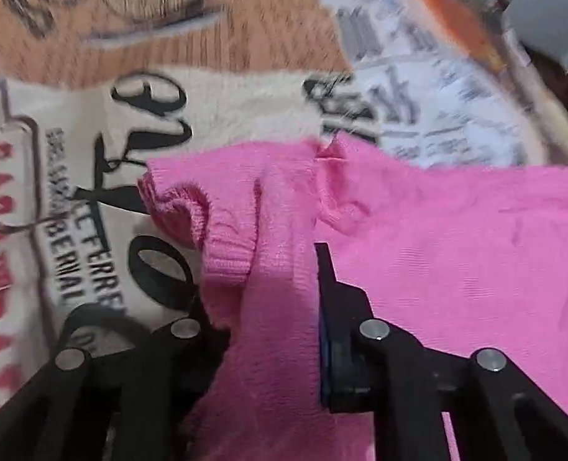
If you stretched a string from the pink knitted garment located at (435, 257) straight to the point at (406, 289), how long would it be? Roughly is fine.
My estimate is 2 centimeters.

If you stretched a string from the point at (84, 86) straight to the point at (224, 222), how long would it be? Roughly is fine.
My estimate is 22 centimeters.

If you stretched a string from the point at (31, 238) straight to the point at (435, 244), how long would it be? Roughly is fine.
My estimate is 20 centimeters.

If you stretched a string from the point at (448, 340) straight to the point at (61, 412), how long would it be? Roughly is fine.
My estimate is 12 centimeters.

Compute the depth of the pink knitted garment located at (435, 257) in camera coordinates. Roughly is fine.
14 centimeters from the camera.

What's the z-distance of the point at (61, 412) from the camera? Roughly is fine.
Somewhere near 6 centimeters.

